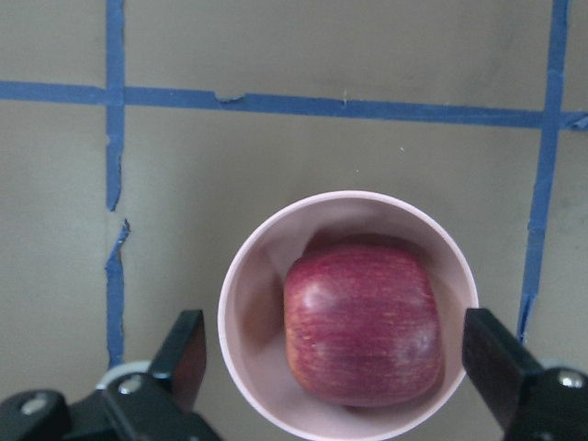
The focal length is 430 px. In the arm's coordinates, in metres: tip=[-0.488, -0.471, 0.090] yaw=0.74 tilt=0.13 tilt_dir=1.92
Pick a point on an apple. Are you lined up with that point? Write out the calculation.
Apple: at (362, 325)
Where the gripper would land: (327, 305)
Gap right in the picture ≈ 0.015 m
Gap up in the picture ≈ -0.009 m
Picture right, in the arm's axes = (cos(yaw), sin(yaw)) = (cos(0.74), sin(0.74)) = (0.738, 0.674)
Picture up, in the arm's axes = (-sin(yaw), cos(yaw)) = (-0.674, 0.738)
Move = gap right × picture right + gap up × picture up = 0.015 × (0.738, 0.674) + (-0.009) × (-0.674, 0.738) = (0.017, 0.003) m
New position = tip + move = (-0.488, -0.471) + (0.017, 0.003) = (-0.471, -0.468) m
Length of the move = √(0.017² + 0.003²) = 0.017 m
Lined up (within 0.02 m)? 0.017 < 0.02, so yes
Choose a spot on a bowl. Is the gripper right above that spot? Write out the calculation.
Bowl: at (322, 220)
Where the gripper would land: (327, 305)
Gap right in the picture ≈ 0.001 m
Gap up in the picture ≈ 0.033 m
Picture right, in the arm's axes = (cos(yaw), sin(yaw)) = (cos(0.74), sin(0.74)) = (0.738, 0.674)
Picture up, in the arm's axes = (-sin(yaw), cos(yaw)) = (-0.674, 0.738)
Move = gap right × picture right + gap up × picture up = 0.001 × (0.738, 0.674) + 0.033 × (-0.674, 0.738) = (-0.022, 0.025) m
New position = tip + move = (-0.488, -0.471) + (-0.022, 0.025) = (-0.510, -0.446) m
Length of the move = √((-0.022)² + 0.025²) = 0.033 m
Lined up (within 0.02 m)? 0.033 ≥ 0.02, so no
